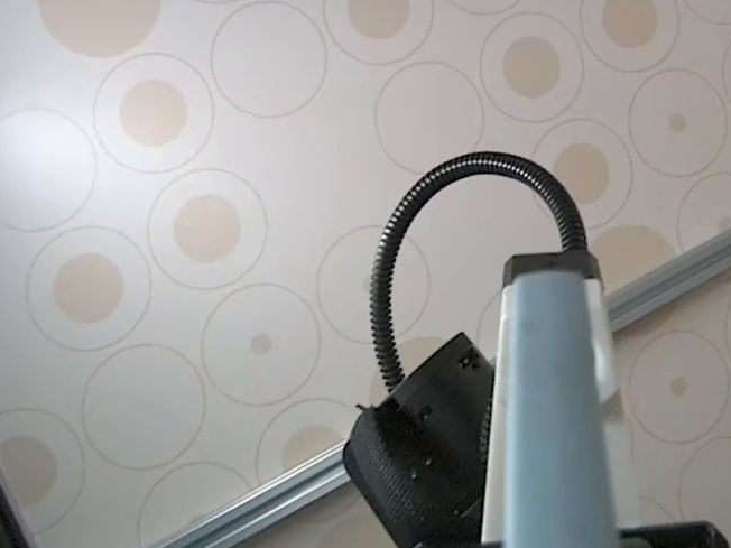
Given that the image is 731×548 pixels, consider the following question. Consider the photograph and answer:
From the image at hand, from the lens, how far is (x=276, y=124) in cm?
76.5

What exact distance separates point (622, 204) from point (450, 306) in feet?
0.637

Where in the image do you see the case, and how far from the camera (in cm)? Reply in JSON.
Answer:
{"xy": [549, 438], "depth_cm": 8.0}

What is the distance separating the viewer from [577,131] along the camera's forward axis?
0.722 metres

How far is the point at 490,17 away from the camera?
2.394ft

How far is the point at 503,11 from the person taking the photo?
0.728 meters

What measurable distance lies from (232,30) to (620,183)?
398 millimetres

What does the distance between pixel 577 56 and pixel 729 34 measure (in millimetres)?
164

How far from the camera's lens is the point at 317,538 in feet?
2.536

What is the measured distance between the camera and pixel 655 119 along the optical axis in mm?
709

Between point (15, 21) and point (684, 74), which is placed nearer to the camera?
point (684, 74)

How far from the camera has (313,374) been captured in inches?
30.24

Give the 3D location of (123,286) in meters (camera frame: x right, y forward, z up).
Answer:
(-0.202, 0.788, -0.004)

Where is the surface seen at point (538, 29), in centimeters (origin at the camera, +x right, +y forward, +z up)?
(17.0, 72.4, 23.0)

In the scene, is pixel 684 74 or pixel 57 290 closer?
pixel 684 74

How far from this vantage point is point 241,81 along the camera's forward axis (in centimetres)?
76.8

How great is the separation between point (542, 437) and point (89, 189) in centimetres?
75.8
